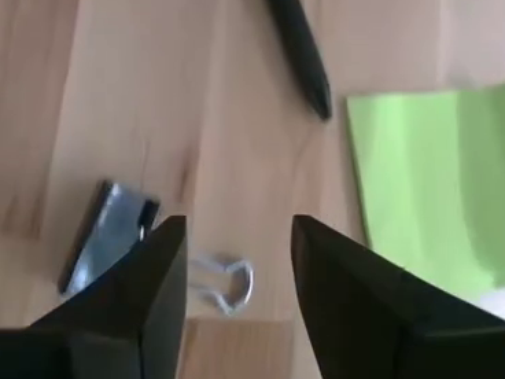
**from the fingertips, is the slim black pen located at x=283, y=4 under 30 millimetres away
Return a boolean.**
False

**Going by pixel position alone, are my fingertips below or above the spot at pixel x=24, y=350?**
Above

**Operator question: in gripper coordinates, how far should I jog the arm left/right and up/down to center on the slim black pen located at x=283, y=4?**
Right 16 millimetres, up 50 millimetres

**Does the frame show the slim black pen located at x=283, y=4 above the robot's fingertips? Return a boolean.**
True

